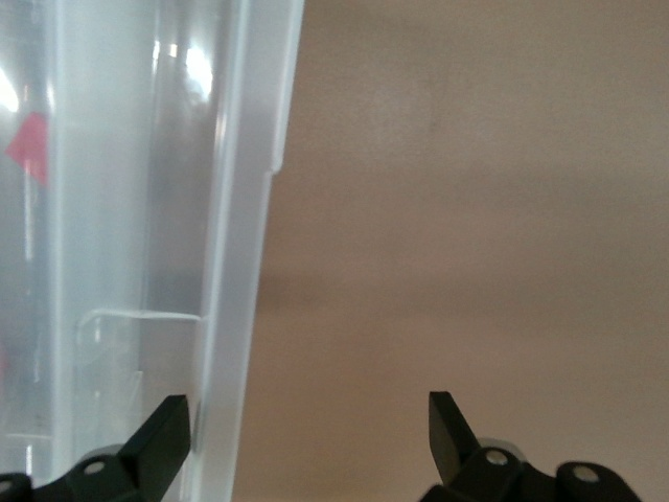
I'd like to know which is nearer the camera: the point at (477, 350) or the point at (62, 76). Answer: The point at (477, 350) and the point at (62, 76) differ in depth, and the closer of them is the point at (62, 76).
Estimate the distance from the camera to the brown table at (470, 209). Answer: The camera's distance to the brown table at (470, 209) comes out to 332mm.
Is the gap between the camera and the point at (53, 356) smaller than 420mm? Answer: yes
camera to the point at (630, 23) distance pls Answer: From the lens, the point at (630, 23) is about 313mm away.
